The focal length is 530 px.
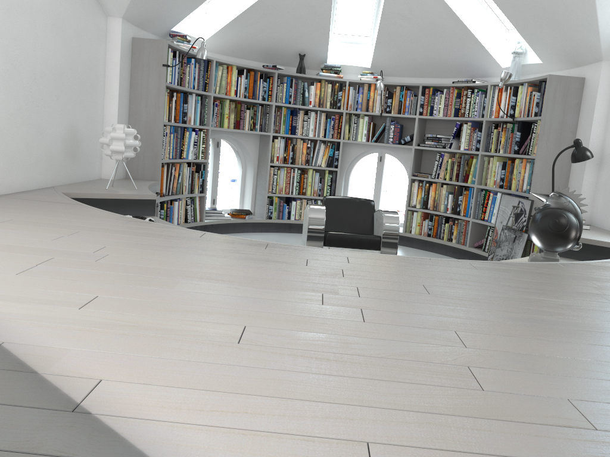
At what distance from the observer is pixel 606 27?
14.0 feet

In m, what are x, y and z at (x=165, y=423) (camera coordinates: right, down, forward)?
(-0.25, 0.38, 0.95)

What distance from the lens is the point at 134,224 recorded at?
2842 mm

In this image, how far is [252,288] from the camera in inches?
72.6

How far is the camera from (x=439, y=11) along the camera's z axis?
18.8 ft

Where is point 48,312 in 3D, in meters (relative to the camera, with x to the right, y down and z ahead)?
(-0.70, 0.27, 1.43)

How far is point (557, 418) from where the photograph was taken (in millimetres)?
1103

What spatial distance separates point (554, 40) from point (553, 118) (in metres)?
0.73

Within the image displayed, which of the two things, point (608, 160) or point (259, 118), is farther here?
point (259, 118)

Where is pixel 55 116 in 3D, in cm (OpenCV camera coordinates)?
(-190, -73, 402)

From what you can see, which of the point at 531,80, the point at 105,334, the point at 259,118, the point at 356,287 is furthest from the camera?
the point at 259,118

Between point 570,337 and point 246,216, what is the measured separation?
529 cm

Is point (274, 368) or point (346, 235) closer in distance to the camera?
point (274, 368)

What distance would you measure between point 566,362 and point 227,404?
94 centimetres

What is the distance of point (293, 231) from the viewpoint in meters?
6.97

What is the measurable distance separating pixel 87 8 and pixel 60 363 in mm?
4030

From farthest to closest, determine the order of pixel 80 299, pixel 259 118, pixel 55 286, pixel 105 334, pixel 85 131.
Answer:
pixel 259 118, pixel 85 131, pixel 55 286, pixel 80 299, pixel 105 334

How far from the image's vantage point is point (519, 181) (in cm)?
550

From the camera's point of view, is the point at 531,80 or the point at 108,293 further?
the point at 531,80

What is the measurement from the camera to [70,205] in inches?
128

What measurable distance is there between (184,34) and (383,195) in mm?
26530

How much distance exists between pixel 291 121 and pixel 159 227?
168 inches

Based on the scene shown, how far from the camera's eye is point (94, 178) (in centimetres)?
483
